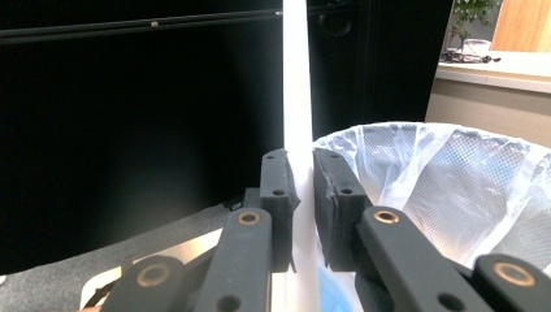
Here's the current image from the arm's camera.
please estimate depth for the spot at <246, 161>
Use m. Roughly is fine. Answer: 1.4
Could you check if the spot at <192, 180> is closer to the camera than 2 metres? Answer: Yes.
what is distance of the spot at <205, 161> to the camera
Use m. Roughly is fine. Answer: 1.3
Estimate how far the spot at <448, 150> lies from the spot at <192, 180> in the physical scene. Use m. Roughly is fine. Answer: 1.1
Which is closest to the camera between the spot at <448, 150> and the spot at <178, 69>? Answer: spot at <448, 150>
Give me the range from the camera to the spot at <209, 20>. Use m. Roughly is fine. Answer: 1.1
